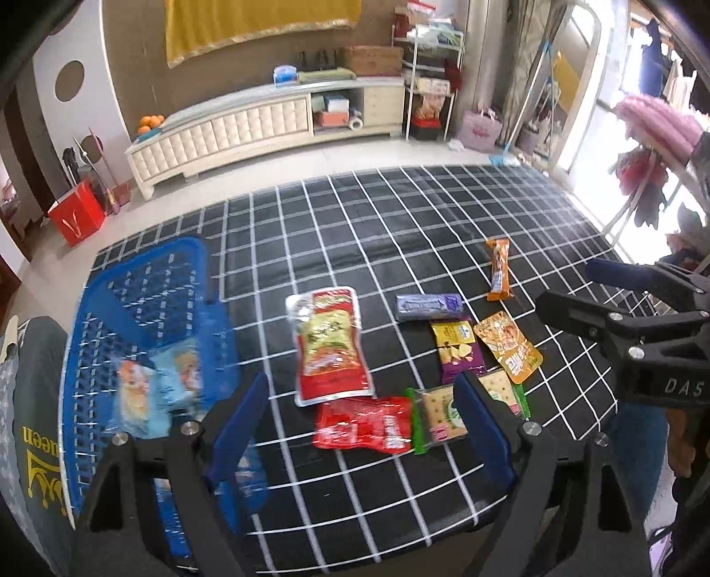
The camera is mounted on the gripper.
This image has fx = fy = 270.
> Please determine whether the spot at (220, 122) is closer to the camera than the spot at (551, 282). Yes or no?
No
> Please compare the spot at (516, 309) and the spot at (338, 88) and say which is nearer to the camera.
Pretty sure it's the spot at (516, 309).
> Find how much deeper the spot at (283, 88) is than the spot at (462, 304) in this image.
It's 80.8 cm farther away.
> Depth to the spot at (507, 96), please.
I'd estimate 131.5 cm.
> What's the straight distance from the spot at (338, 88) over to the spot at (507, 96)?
My estimate is 120.1 cm.
